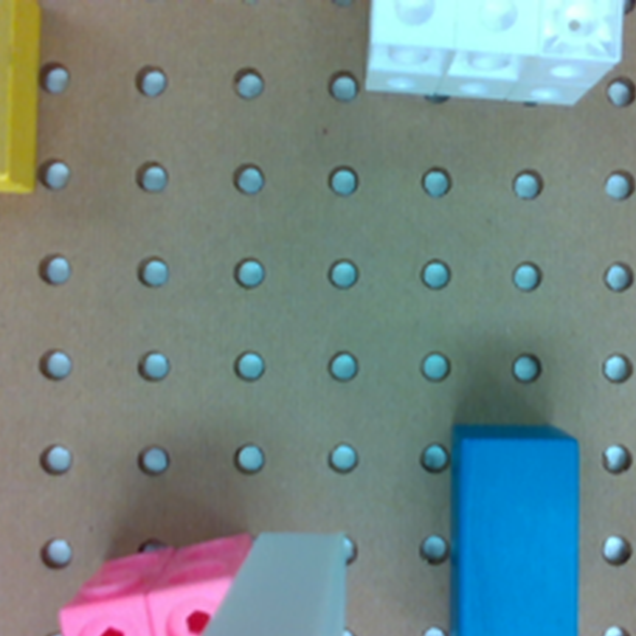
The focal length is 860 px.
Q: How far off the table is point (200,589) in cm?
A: 3.8 cm
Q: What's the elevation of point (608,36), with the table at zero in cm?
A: 3.5 cm
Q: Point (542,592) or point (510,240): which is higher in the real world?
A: Point (542,592)
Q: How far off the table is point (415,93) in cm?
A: 0.0 cm
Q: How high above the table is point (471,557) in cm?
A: 2.9 cm
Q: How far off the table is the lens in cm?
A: 23.1 cm
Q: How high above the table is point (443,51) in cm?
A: 3.5 cm
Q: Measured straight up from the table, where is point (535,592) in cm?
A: 2.9 cm
